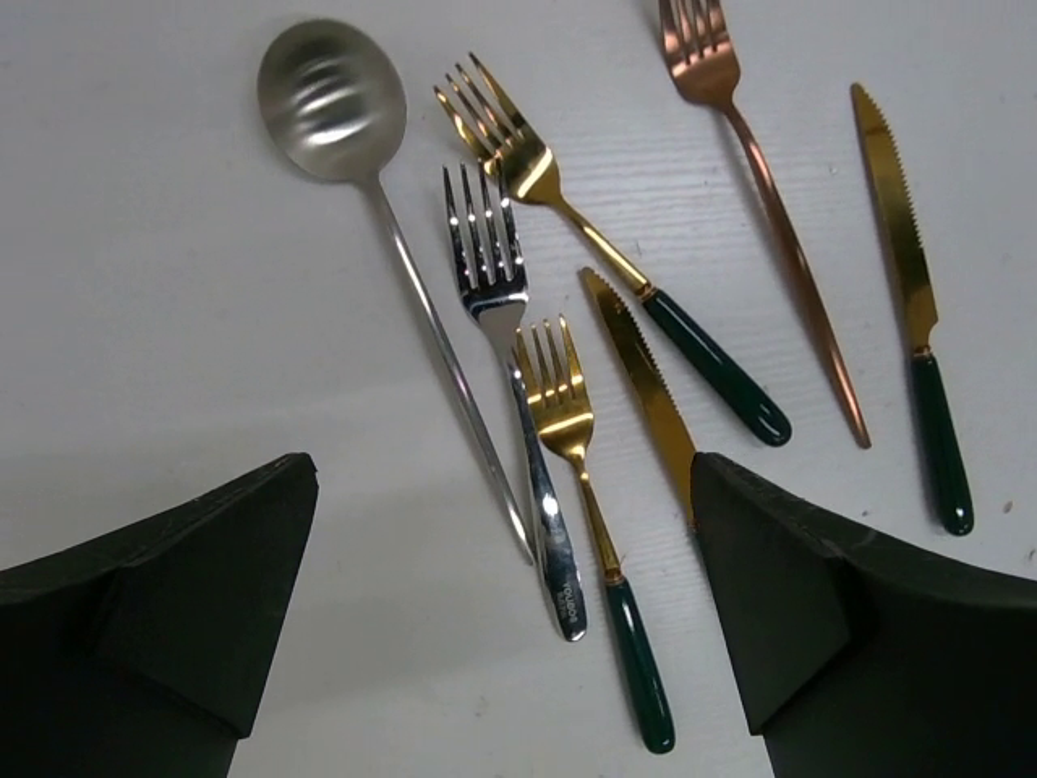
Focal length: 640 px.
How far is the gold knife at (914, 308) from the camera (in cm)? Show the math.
Actual size ≈ 18.8 cm
Opposite edges: (872, 100), (961, 534)
Size in pixels = √((961 − 872)² + (534 − 100)²) = 443 px
Depth = focal length × actual size ÷ size in pixels = 640 × 18.8 ÷ 443 = 27.2 cm
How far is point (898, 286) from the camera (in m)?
0.265
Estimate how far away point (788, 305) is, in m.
0.261
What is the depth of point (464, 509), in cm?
25.3
